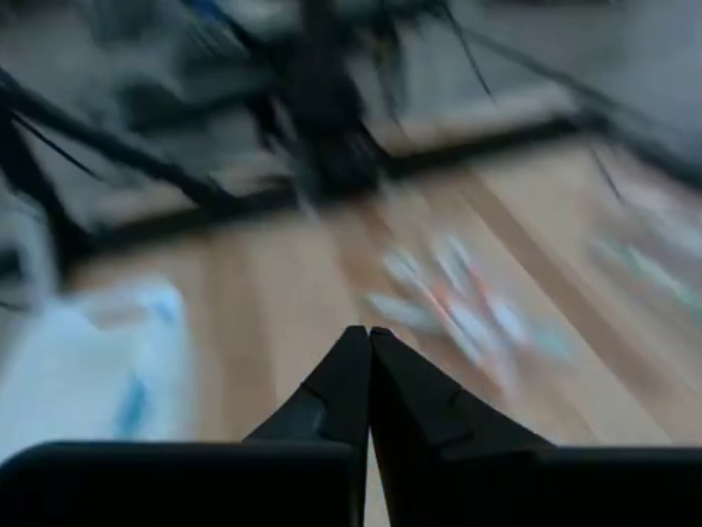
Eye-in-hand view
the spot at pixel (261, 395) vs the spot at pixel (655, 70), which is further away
The spot at pixel (655, 70)
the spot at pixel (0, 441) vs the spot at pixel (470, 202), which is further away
The spot at pixel (470, 202)
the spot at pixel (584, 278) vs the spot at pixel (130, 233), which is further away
The spot at pixel (130, 233)
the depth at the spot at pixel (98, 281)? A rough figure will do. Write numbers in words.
Five hundred sixty-three millimetres
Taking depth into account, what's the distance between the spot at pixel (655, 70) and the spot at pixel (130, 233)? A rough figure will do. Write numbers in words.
Three thousand three hundred eighty-two millimetres
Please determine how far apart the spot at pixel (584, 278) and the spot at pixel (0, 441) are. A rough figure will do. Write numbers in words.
Five hundred ten millimetres
